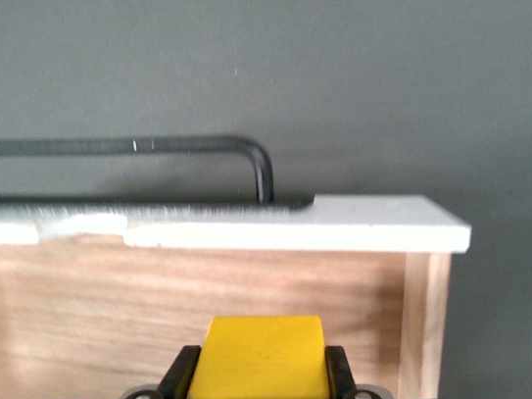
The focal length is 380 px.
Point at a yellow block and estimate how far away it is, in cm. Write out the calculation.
Location: (259, 394)
Edge pixels: (189, 393), (328, 393)
Size in the image = 328 − 189 = 139 px
Actual size ≈ 4.7 cm
Depth = focal length × actual size / size in the image = 380 × 4.7 / 139 = 12.8 cm
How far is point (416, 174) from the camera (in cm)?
31.4
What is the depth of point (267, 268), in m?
0.215
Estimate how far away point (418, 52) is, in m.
0.288
